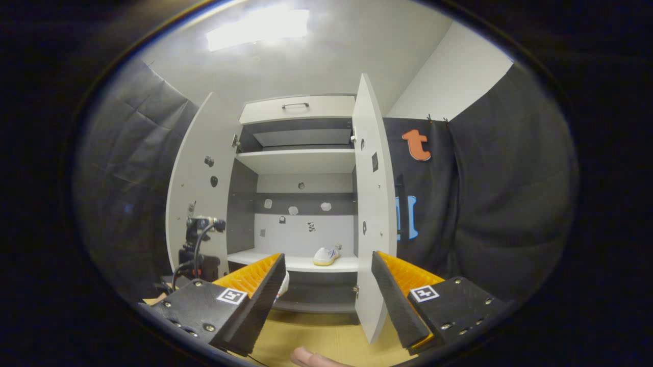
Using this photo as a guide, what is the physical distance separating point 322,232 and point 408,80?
7.988 ft

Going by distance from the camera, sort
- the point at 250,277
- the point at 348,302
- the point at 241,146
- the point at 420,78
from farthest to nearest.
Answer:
the point at 420,78
the point at 241,146
the point at 348,302
the point at 250,277

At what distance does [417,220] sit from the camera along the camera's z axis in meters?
0.93

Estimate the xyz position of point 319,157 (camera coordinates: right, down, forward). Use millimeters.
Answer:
(-33, -136, 650)

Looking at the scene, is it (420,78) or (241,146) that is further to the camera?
(420,78)

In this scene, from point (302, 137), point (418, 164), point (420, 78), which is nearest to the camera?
point (302, 137)

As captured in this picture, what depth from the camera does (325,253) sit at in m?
0.52

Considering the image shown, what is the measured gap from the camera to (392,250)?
225mm

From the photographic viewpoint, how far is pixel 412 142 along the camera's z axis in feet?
3.45

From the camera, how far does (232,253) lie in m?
0.54

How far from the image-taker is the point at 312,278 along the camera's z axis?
66.9 centimetres

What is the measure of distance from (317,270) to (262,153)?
1.724 feet

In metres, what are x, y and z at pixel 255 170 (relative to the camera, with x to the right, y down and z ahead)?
(-0.367, -0.099, 0.782)

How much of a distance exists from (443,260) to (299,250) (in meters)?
0.99

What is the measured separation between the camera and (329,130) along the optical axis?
0.73 m

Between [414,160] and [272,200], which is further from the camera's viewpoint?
[414,160]

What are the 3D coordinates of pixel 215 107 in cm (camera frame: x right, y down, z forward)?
(-37.8, -30.7, 39.1)

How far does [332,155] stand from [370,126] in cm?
29.1

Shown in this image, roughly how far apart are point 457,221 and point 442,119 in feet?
3.40

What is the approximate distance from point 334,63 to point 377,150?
6.617 feet

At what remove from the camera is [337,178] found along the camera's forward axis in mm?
843

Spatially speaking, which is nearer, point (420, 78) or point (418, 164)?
point (418, 164)

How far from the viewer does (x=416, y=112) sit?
1570mm
